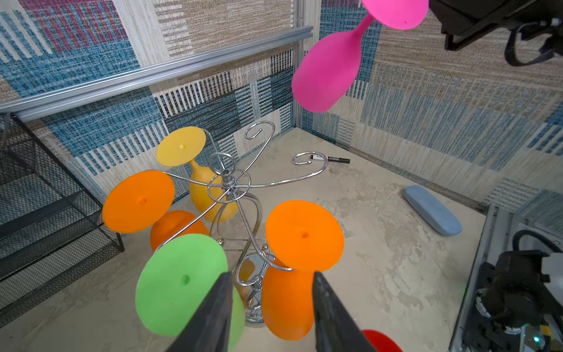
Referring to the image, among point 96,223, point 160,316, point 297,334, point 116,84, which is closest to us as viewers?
point 160,316

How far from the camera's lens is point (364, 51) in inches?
24.87

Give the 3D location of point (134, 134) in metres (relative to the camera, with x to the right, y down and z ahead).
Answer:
(-0.366, -0.090, 0.531)

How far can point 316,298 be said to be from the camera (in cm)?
8.7

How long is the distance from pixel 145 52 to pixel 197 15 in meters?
0.161

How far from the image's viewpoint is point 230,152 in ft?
2.590

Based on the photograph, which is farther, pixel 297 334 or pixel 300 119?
pixel 300 119

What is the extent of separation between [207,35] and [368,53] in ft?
1.615

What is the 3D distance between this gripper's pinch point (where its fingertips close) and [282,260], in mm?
78

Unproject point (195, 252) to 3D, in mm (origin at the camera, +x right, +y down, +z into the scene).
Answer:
(-71, 72, 186)

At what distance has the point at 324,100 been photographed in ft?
0.933

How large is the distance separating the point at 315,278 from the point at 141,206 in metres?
0.211

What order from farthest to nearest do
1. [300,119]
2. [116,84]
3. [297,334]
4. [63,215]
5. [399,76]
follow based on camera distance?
[300,119] → [399,76] → [63,215] → [116,84] → [297,334]

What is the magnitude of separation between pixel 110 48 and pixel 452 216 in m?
0.909

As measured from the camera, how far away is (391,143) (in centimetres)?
71.3

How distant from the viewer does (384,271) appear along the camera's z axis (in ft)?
1.551

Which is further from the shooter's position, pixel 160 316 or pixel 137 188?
pixel 137 188

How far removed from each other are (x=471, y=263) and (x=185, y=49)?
2.864 feet

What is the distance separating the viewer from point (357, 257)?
50.0 centimetres

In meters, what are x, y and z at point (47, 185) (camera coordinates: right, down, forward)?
(-0.507, 0.034, 0.448)

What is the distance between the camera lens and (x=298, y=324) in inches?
9.42

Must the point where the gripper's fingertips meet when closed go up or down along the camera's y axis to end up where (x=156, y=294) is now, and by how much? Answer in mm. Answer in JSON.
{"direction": "down", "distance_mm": 45}

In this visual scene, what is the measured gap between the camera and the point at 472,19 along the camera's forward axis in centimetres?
18.8

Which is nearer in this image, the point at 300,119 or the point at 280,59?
the point at 280,59

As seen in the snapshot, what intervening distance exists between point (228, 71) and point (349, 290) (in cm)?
66.8

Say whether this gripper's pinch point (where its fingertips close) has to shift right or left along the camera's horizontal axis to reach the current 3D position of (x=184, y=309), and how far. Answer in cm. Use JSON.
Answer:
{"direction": "left", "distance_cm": 6.7}

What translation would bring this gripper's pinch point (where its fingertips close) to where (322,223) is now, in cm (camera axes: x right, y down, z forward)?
(5.4, 0.1, 10.8)
